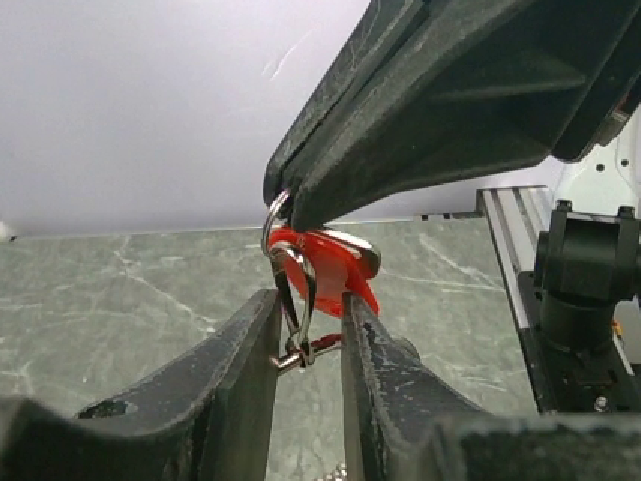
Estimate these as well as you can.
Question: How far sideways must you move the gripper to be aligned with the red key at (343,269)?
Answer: right 0.1 cm

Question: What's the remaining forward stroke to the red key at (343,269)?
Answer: approximately 0.6 cm

